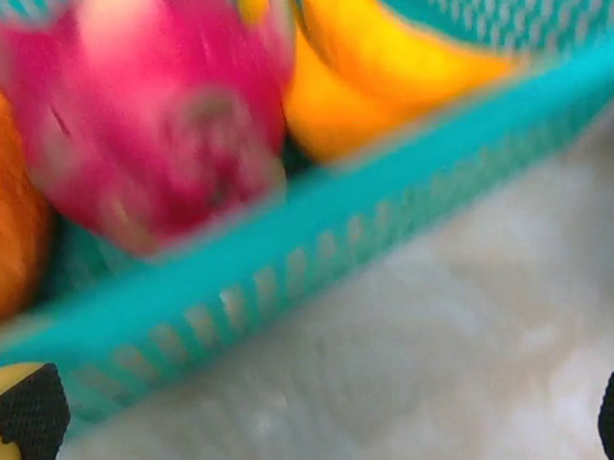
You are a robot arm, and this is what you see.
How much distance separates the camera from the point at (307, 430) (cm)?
Around 19.6 cm.
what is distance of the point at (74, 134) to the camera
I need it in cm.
Depth: 17.1 cm.
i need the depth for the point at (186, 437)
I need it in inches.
Maybe 7.8 in.
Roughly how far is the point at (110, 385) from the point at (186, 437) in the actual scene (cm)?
Close to 4.0 cm.
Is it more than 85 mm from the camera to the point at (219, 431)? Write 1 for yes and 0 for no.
1
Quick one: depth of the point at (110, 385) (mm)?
Roughly 173 mm.
